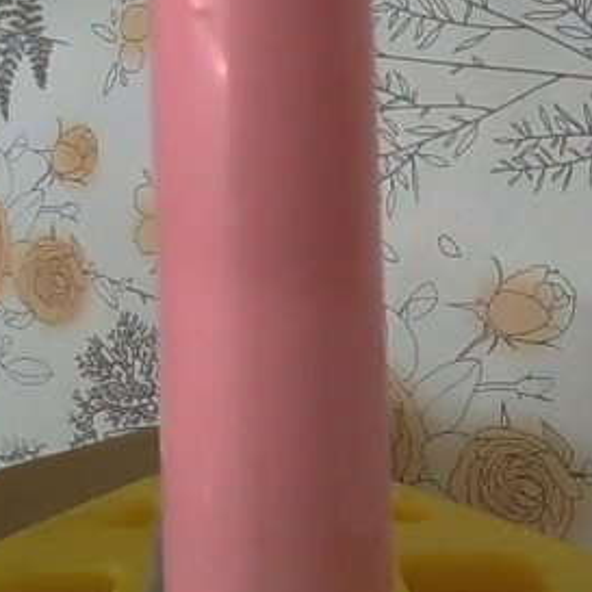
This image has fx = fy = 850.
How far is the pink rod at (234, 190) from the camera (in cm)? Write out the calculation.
Physical size ≈ 1.2 cm
Edge pixels: (157, 193), (376, 187)
Size in pixels = √((376 − 157)² + (193 − 187)²) = 219 px
Distance = focal length × physical size ÷ size in pixels = 850 × 1.2 ÷ 219 = 4.7 cm
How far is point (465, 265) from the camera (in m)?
0.191
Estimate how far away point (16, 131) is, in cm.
27.3
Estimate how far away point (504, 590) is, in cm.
7.1
